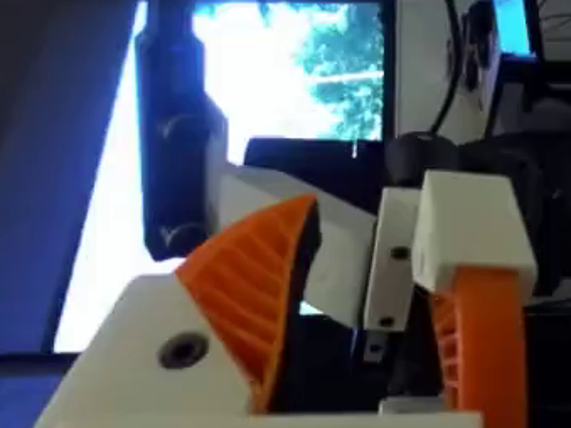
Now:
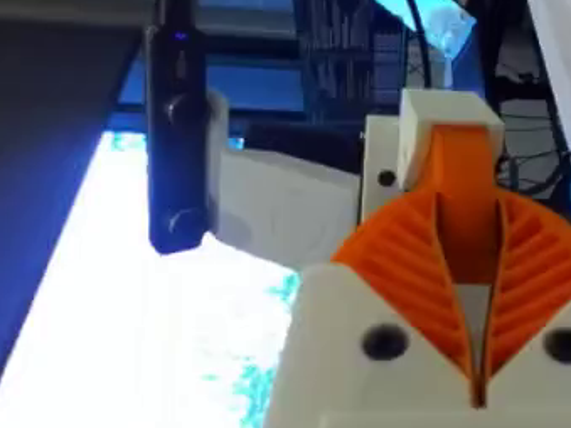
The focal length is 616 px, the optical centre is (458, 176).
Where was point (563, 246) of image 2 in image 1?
on the gripper
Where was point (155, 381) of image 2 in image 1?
hidden
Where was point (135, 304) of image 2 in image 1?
hidden
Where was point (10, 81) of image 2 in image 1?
out of view
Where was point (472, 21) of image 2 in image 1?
out of view
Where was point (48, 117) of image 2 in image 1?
out of view
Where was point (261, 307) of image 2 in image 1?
hidden
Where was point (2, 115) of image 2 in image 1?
out of view
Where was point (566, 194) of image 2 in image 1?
out of view
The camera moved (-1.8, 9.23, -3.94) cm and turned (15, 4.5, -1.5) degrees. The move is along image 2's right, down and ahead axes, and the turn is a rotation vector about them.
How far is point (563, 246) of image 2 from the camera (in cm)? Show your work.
Match in image 1: it moves with the camera, so can't triangulate
Depth ~ 14.2 cm
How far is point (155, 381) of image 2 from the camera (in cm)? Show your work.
Match in image 1: hidden, so can't triangulate
Depth ~ 194.1 cm
